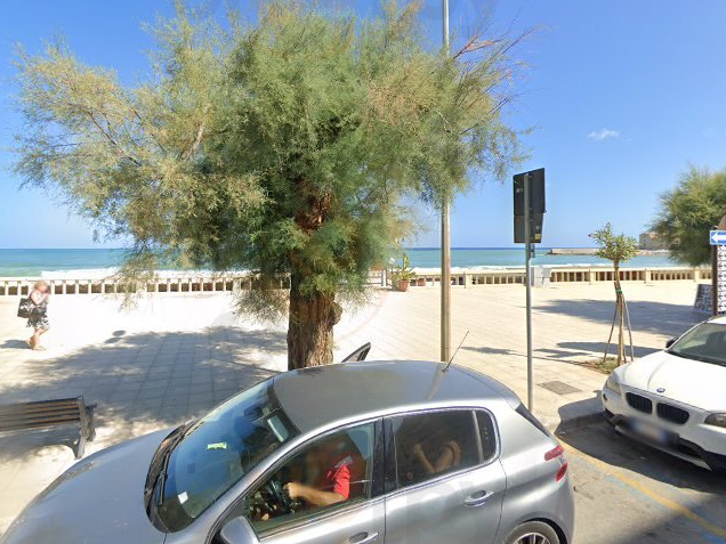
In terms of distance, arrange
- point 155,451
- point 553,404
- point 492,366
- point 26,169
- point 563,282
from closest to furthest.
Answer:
point 155,451 → point 26,169 → point 553,404 → point 492,366 → point 563,282

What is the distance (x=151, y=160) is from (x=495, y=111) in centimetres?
394

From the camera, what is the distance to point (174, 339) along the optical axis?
1030 centimetres

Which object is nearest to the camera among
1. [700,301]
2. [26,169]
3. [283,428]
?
[283,428]

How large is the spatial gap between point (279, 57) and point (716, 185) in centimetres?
1564

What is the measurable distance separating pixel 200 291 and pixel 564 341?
14.9m

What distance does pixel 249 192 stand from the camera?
3.94m

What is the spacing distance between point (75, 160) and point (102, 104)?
61 cm

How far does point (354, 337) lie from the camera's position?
10.9 metres

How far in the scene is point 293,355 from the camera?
5599mm

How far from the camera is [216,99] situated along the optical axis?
4.14 metres

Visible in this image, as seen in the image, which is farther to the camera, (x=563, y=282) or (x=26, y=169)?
(x=563, y=282)

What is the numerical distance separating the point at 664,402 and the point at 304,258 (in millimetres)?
4099

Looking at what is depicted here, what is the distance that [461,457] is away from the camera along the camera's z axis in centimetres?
262

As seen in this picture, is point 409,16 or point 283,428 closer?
point 283,428

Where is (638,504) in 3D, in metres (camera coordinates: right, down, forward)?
(2.47, 2.08, 3.91)

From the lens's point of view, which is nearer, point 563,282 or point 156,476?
point 156,476

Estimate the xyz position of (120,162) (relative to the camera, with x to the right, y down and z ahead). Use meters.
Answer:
(-2.40, -1.09, 3.78)

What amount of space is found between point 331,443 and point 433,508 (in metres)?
0.69

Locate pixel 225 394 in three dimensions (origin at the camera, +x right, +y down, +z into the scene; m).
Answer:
(-2.22, 1.94, 6.44)

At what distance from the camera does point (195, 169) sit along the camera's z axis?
4168 millimetres

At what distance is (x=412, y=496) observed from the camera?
7.83ft

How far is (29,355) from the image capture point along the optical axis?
8.50m
